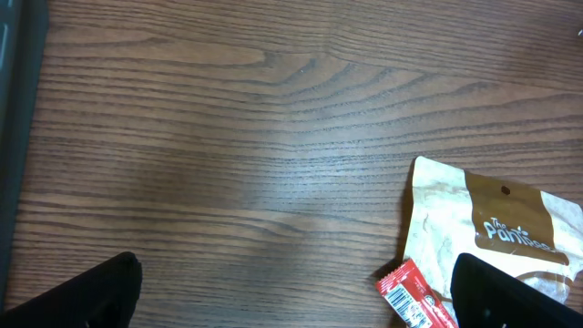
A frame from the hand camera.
Prompt: Estimate the real-world distance between pixel 429,234 and pixel 223,131.
Options: 26.0 cm | 16.9 cm | 61.1 cm | 39.8 cm
Response: 16.9 cm

Prompt: Pixel 278,73: less than 10 cm from camera?
Options: Yes | No
Response: No

Prompt: How far away does pixel 405,128 sit from the point where this was shot?
Options: 23.7 cm | 45.0 cm
Response: 23.7 cm

